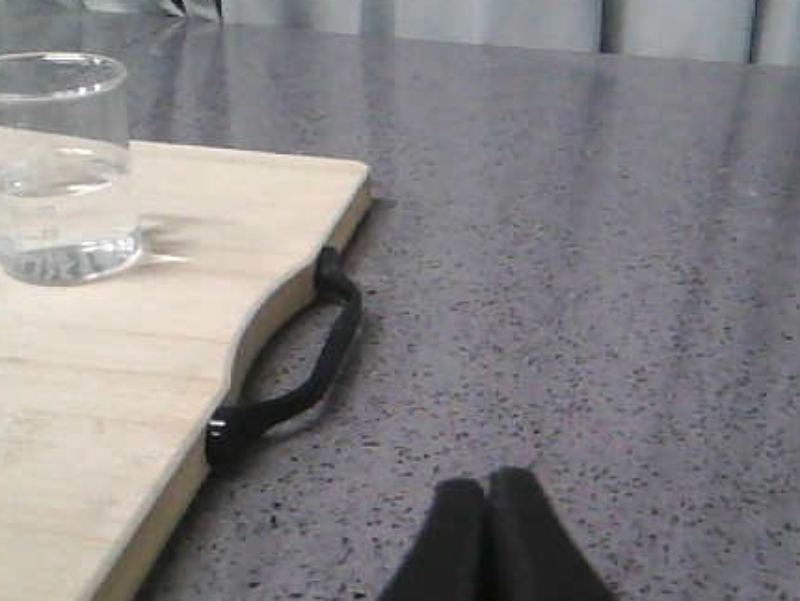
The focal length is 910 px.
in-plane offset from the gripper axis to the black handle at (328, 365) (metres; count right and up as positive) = -0.05, -0.04
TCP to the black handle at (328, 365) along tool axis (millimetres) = 140
